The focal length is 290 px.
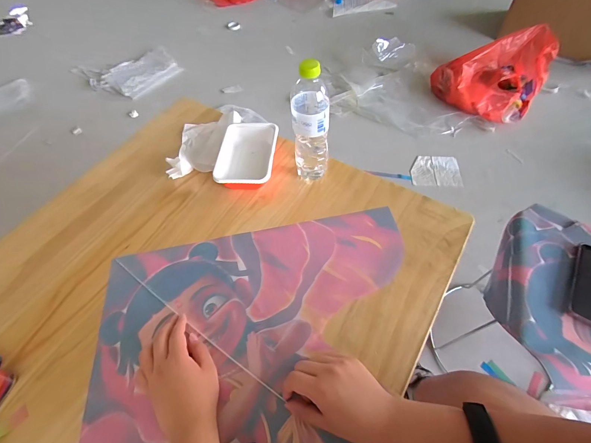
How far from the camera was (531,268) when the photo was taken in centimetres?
57.5

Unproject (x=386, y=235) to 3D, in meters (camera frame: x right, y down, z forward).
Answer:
(0.171, 0.026, 0.544)

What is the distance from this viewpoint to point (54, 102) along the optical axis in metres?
1.764

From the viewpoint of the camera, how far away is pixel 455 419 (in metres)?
0.325

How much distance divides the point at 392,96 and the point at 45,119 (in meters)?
1.927

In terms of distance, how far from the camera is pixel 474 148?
1.284 metres

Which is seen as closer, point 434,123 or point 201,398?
point 201,398

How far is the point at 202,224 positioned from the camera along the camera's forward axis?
1.874 feet

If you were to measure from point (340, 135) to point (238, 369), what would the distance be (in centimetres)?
136.0

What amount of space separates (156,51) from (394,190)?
6.473 ft

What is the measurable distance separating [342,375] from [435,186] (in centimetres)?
102.9

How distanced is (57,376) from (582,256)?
0.961 metres

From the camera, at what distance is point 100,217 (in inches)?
22.57

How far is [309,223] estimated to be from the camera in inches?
22.17

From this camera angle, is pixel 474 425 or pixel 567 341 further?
pixel 567 341

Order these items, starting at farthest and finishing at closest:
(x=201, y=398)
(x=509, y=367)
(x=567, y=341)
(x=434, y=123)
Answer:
(x=434, y=123) → (x=509, y=367) → (x=567, y=341) → (x=201, y=398)

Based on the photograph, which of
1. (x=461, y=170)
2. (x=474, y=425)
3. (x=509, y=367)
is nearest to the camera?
(x=474, y=425)

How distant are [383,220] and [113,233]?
0.517 meters

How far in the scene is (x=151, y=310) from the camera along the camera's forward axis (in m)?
0.478

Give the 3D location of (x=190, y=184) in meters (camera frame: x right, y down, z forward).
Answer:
(-0.222, -0.079, 0.623)

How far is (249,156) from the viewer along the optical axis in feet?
2.176

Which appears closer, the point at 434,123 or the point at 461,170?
the point at 461,170

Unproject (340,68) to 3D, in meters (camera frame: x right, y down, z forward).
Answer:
(0.279, -0.958, 1.837)
